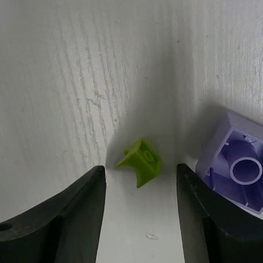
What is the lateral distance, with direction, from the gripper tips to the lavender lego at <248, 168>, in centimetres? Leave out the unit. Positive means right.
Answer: 4.7
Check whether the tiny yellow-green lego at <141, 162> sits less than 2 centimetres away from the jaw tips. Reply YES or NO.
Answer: YES
